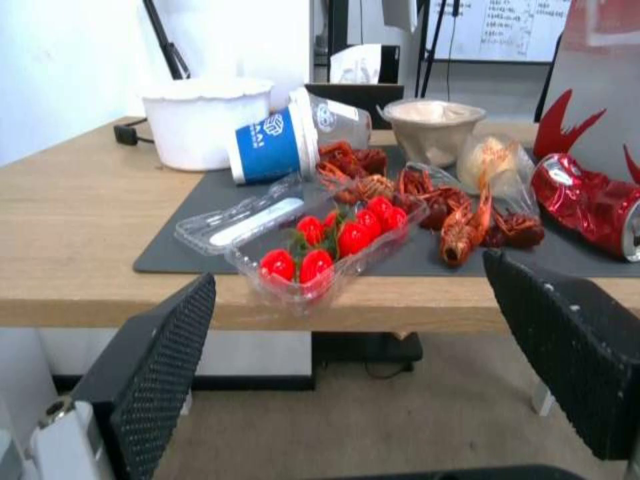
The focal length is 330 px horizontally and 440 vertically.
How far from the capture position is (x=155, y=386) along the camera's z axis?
0.266ft

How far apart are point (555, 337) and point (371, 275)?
211mm

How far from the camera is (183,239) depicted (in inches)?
12.61

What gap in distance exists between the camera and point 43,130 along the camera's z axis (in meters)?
0.839

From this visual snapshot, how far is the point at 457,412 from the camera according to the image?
1.119 m

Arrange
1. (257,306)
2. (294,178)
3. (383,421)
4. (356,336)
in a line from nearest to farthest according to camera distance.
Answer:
(257,306) < (294,178) < (383,421) < (356,336)

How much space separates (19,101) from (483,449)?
150.8cm

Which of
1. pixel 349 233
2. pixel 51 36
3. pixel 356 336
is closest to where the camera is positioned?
pixel 349 233

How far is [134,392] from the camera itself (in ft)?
0.237

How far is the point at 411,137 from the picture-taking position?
19.45 inches

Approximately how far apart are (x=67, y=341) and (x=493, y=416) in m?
1.467

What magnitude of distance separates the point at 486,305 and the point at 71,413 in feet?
0.897

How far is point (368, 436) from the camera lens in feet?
3.418

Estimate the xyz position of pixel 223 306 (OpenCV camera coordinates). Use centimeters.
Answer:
(-8.1, 3.6, 26.3)

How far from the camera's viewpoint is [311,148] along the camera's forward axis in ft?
1.440

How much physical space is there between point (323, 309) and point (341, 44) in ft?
2.696

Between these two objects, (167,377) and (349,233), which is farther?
(349,233)

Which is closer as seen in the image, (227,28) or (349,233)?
(349,233)

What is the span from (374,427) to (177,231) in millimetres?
923

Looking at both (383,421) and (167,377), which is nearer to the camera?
(167,377)

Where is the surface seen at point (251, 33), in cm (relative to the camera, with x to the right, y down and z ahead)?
(-16.8, -38.0, 75.9)

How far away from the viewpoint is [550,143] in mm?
556

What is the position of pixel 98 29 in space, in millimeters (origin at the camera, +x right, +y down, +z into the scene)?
(-543, -395, 766)
